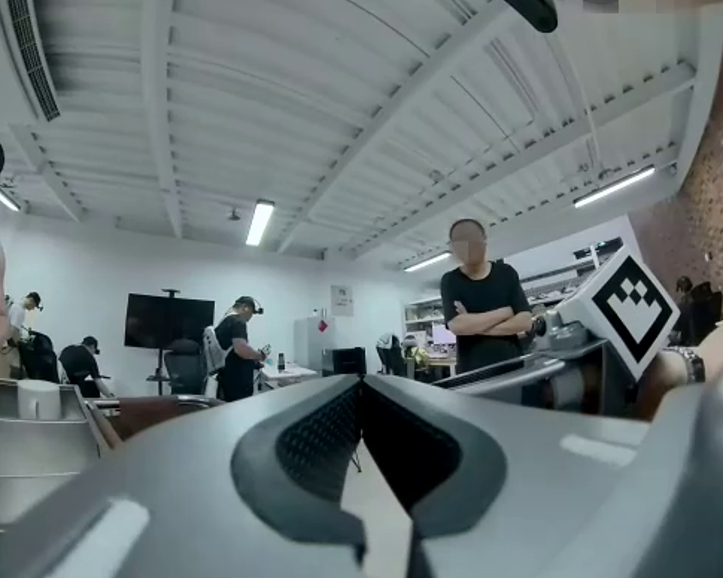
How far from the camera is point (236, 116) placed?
4.911ft

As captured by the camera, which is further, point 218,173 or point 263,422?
point 218,173

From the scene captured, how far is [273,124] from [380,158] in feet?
3.779

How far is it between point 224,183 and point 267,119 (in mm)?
1068

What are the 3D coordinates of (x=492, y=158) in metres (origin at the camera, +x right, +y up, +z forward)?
(1.564, 1.494, 2.166)

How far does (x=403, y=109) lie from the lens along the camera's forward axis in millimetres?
1533

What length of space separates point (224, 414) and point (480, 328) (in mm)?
1070

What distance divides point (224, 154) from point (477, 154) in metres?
2.787

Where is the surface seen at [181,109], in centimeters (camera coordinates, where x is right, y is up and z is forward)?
(-160.4, 153.9, 126.5)

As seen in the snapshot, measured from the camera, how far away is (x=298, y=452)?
66 mm

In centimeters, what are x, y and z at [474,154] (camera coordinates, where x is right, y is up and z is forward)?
(130.2, 149.5, 211.9)

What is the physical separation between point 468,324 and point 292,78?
209.7 centimetres

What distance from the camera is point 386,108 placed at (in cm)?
160.3

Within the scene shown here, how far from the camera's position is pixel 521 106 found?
58.05 inches

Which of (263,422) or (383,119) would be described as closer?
(263,422)

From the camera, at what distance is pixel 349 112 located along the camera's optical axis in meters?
1.639

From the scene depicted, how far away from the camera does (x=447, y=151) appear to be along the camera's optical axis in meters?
2.073

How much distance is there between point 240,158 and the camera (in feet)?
6.424

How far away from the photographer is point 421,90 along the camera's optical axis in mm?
1352

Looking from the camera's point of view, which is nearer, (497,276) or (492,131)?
(497,276)

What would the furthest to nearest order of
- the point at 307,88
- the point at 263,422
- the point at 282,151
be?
the point at 282,151
the point at 307,88
the point at 263,422

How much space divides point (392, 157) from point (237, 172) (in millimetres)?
1751

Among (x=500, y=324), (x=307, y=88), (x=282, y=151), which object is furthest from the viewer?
(x=282, y=151)
